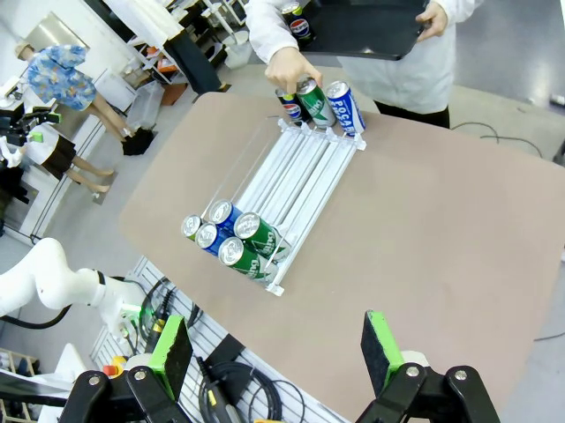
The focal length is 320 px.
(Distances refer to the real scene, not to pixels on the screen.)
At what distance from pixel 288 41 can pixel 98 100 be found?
272.8 centimetres

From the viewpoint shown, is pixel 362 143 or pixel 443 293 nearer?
pixel 443 293

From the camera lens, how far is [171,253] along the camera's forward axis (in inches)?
32.65

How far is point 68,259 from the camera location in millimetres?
2918

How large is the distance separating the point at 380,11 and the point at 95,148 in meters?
4.206

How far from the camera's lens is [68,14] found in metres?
2.779

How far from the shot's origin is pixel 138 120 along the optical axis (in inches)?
114.92

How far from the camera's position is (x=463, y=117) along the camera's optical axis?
1.560 metres

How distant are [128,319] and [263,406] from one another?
0.528 metres

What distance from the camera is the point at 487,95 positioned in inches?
60.33

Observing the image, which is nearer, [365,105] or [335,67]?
[365,105]

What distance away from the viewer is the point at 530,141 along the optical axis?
1.315 m

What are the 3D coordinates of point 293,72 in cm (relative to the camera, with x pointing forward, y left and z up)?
(61.5, -2.2, 30.2)

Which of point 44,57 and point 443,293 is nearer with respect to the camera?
point 443,293

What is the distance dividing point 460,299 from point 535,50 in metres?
2.156

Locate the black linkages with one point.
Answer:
(424, 388)

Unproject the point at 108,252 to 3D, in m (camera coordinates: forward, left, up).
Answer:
(2.560, 1.549, -0.291)

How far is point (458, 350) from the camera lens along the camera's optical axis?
436mm
